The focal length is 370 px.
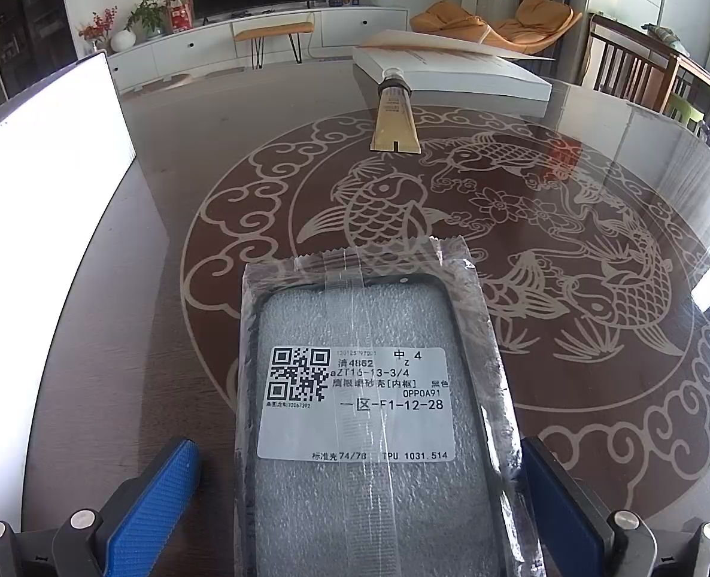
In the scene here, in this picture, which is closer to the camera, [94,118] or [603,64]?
[94,118]

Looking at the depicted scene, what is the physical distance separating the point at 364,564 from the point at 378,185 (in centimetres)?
18.7

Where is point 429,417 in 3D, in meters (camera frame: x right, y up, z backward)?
(0.022, -0.037, -0.100)

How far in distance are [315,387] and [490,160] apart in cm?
20.6

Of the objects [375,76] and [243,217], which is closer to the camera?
[243,217]

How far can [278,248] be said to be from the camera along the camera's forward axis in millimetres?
173

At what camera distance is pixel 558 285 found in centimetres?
15.9

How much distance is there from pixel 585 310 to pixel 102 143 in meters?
0.309

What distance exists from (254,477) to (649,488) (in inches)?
5.74

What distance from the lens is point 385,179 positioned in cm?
21.3

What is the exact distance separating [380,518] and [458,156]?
0.745 ft

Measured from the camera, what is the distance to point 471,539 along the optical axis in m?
0.077

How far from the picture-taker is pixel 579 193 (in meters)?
0.219

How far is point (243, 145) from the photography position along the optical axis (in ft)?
0.823

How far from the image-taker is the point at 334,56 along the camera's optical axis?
2.297m

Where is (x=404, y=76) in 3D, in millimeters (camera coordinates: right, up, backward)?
(49, 212, -323)

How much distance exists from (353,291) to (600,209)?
0.620ft

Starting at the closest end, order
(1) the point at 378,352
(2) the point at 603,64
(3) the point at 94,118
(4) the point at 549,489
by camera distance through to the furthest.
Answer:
(4) the point at 549,489, (1) the point at 378,352, (3) the point at 94,118, (2) the point at 603,64

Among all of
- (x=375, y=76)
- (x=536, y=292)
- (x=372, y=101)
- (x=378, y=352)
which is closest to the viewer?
(x=378, y=352)

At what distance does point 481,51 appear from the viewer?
39.0 cm

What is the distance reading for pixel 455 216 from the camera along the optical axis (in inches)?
7.50

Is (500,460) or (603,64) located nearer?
(500,460)

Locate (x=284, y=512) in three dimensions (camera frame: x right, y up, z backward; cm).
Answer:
(-1.9, -5.8, -8.2)
